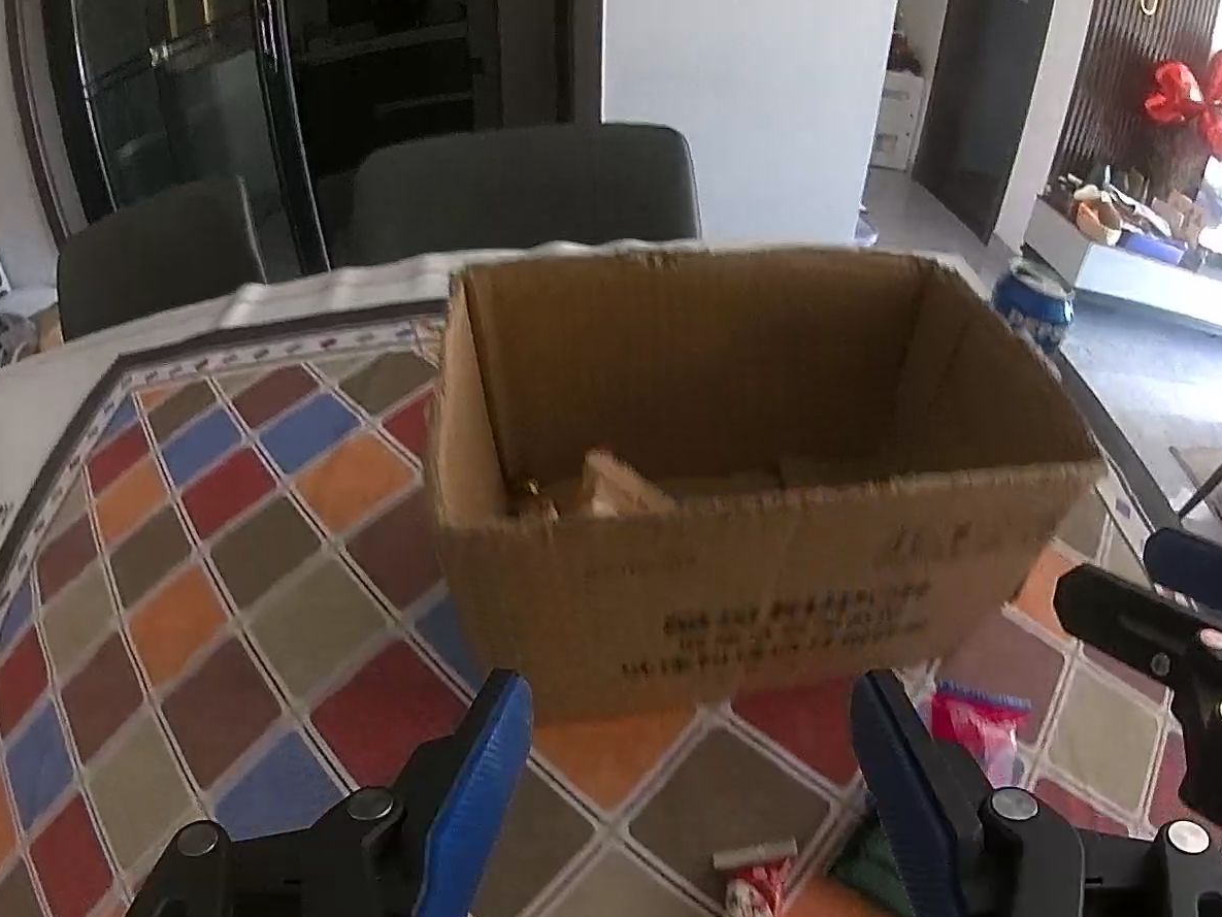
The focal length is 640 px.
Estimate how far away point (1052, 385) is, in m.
0.222
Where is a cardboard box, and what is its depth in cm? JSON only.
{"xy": [866, 373], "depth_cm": 32.9}
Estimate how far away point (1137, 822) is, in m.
0.244
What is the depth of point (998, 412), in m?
0.261
